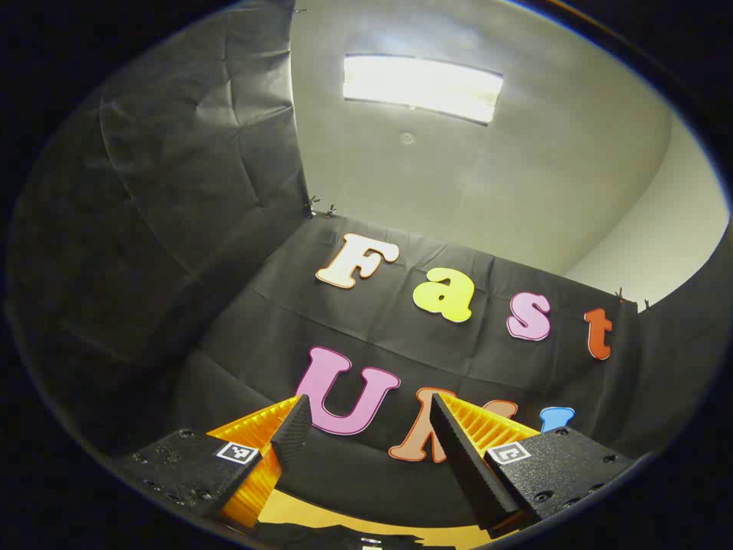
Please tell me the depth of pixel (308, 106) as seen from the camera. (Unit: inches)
Approximately 57.9 inches
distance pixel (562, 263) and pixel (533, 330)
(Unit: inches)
Approximately 56.4 inches
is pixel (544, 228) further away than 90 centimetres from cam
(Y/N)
Y
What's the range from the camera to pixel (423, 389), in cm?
Approximately 60.0 centimetres
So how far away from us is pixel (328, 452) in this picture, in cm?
Approximately 50.5 centimetres
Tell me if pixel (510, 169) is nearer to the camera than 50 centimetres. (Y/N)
N
